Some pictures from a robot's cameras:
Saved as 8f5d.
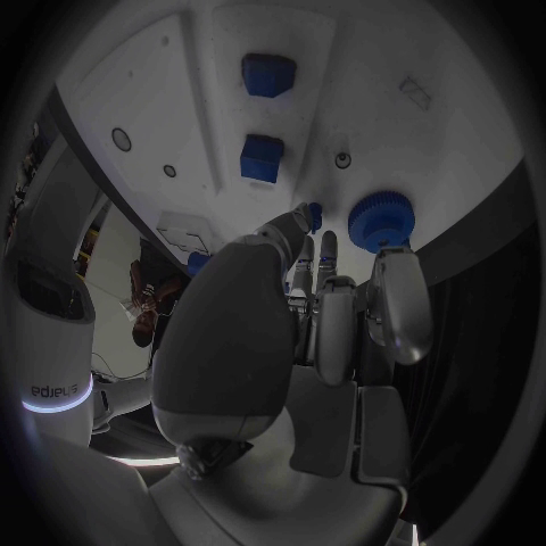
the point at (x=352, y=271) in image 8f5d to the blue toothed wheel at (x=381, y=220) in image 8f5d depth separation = 11.7 cm.
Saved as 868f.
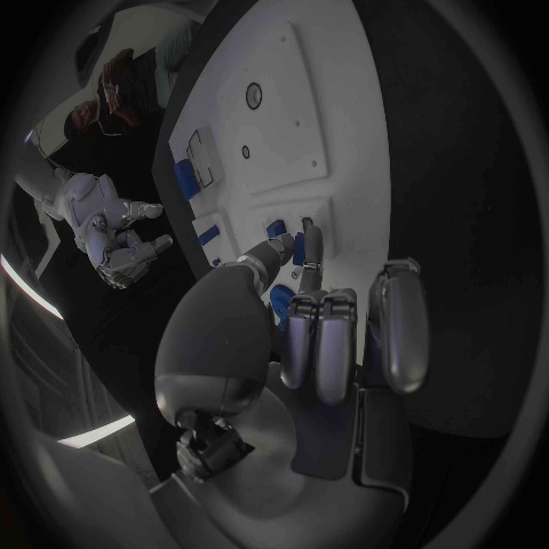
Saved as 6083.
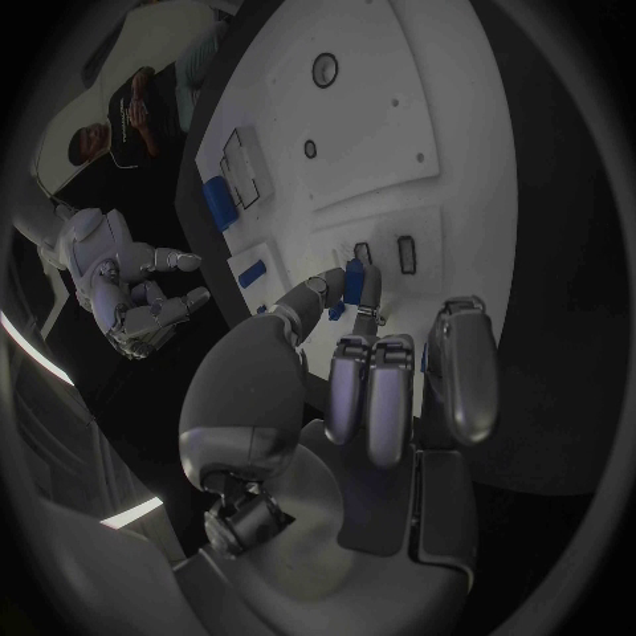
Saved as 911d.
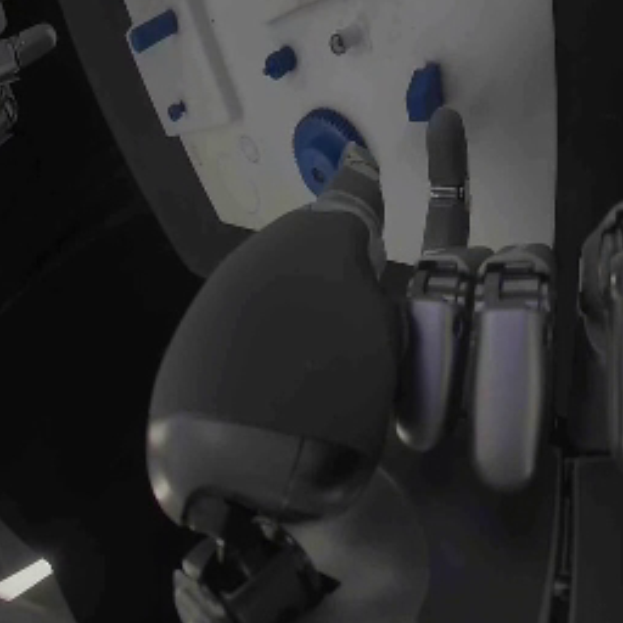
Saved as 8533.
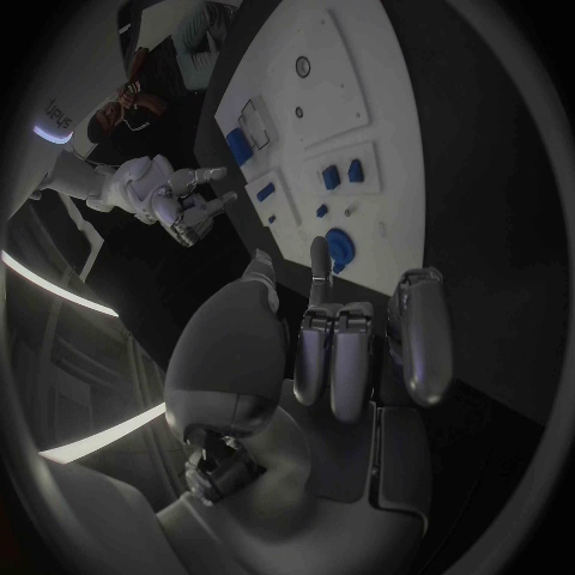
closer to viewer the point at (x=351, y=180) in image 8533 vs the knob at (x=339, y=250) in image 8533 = The point at (x=351, y=180) in image 8533.
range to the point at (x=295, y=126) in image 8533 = 18.7 cm.
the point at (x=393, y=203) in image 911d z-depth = 21.1 cm.
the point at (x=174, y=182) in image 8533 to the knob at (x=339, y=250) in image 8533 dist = 30.9 cm.
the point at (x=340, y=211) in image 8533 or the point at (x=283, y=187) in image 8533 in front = The point at (x=340, y=211) in image 8533.
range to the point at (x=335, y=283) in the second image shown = 17.6 cm.
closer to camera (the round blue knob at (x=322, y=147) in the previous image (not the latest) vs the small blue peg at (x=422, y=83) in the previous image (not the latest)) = The small blue peg.
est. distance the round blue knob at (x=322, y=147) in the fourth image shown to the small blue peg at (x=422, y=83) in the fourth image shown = 8.2 cm.
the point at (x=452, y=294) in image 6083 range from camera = 11.6 cm.
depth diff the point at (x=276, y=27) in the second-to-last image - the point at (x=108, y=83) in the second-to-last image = -27.4 cm.
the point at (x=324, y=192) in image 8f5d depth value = 11.6 cm.
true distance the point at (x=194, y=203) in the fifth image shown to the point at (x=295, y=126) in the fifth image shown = 19.2 cm.
